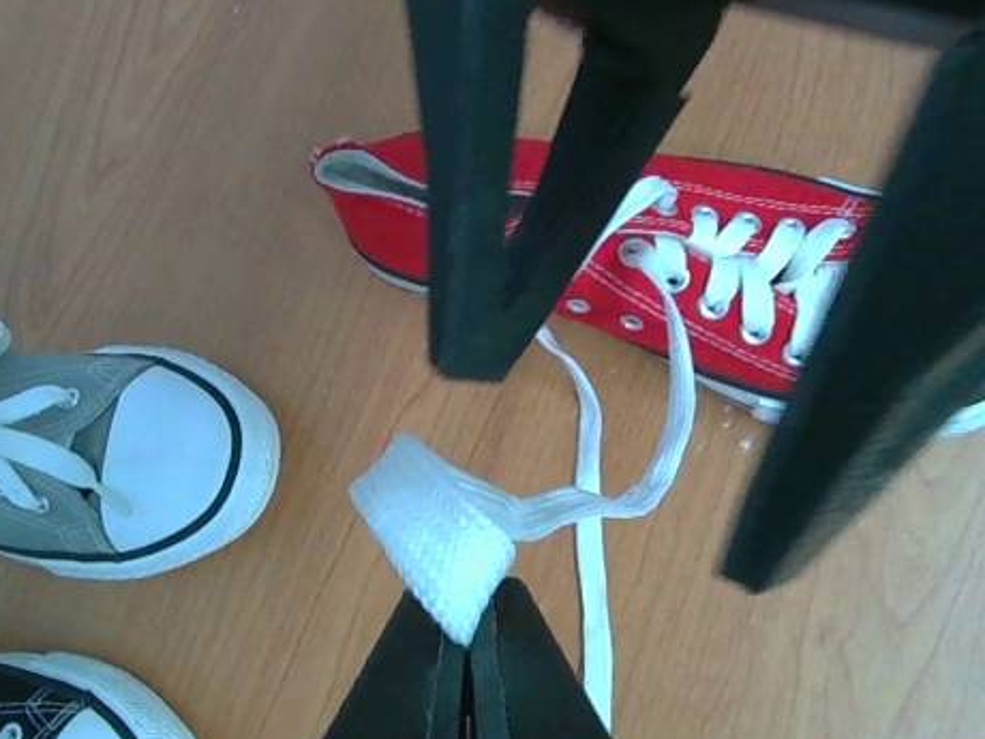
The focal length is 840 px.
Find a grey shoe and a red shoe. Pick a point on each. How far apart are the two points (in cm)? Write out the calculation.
Grey shoe: pixel (116, 461), depth ~ 30.5 cm
Red shoe: pixel (759, 240), depth ~ 28.1 cm
Offset across the image ~ 23.9 cm
Depth offset = 30.5 - 28.1 = 2.4 cm
Straight-line distance = sqrt(offset across the image**2 + depth offset**2) = sqrt(23.9**2 + 2.4**2) = 24.0 cm
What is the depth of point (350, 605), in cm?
32.4
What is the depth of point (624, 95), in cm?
14.4
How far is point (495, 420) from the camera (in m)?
0.33
